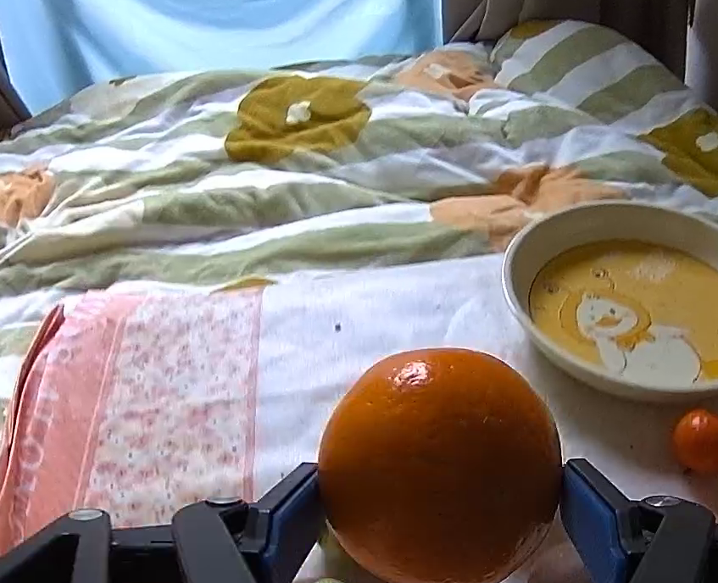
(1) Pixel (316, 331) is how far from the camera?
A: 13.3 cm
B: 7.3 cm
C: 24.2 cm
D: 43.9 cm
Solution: D
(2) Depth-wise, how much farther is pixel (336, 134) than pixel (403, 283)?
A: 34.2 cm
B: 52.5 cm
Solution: B
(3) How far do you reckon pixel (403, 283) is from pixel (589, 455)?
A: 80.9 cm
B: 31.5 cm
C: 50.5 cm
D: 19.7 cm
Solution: D
